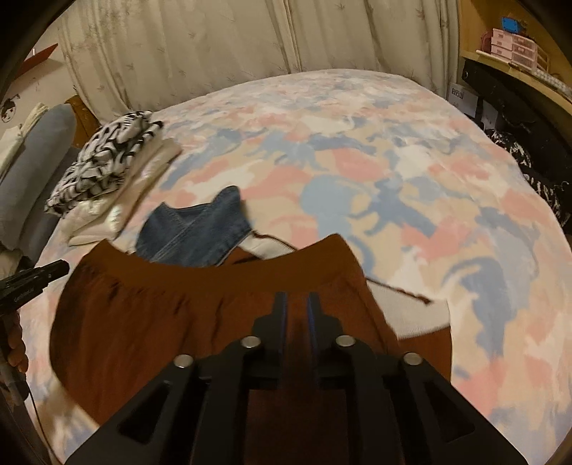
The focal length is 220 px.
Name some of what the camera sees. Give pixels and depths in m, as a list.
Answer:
- bedspread (375, 172): 0.314 m

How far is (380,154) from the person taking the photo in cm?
34.1

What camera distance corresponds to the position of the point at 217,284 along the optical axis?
0.701 feet

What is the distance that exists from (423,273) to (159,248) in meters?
0.34

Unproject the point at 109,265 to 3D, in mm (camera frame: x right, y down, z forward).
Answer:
(-289, 39, 256)

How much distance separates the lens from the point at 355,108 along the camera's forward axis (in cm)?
47.5

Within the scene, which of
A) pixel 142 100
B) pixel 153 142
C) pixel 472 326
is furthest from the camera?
pixel 142 100

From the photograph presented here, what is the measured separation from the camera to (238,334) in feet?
0.56

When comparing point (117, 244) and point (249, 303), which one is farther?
point (117, 244)

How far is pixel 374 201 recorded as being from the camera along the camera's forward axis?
0.28 meters

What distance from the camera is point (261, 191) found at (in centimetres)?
32.6

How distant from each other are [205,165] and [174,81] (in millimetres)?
1171

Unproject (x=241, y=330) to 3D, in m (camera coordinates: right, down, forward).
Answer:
(-0.045, 0.077, 0.174)

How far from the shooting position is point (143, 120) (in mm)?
380

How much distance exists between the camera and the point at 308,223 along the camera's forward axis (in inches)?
10.62

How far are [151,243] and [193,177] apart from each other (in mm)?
182

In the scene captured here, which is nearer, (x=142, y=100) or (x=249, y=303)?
(x=249, y=303)

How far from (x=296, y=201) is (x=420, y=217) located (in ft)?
0.56
